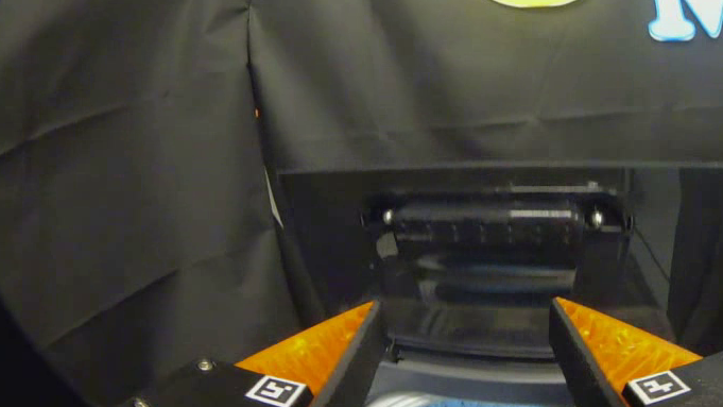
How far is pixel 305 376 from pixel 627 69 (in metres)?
0.784

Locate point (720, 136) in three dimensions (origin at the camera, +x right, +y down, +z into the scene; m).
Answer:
(0.757, -0.145, 0.434)

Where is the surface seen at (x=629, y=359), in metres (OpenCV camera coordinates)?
(0.078, 0.063, 0.076)

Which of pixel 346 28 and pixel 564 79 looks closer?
pixel 564 79

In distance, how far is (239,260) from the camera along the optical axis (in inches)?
28.23

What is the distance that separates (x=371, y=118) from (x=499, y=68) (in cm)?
29.8

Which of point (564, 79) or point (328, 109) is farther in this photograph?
point (328, 109)

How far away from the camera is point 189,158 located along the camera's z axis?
2.043ft

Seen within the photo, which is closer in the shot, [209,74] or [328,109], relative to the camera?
[209,74]

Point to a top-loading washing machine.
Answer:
[464,388]

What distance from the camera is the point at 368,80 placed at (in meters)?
0.695

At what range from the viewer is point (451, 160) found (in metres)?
0.723

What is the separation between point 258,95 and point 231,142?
13.4 cm

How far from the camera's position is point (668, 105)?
486 mm

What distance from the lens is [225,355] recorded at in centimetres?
67.4

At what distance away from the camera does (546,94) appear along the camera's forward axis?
604 millimetres

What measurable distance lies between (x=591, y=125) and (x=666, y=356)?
689 millimetres

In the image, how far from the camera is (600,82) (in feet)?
1.790
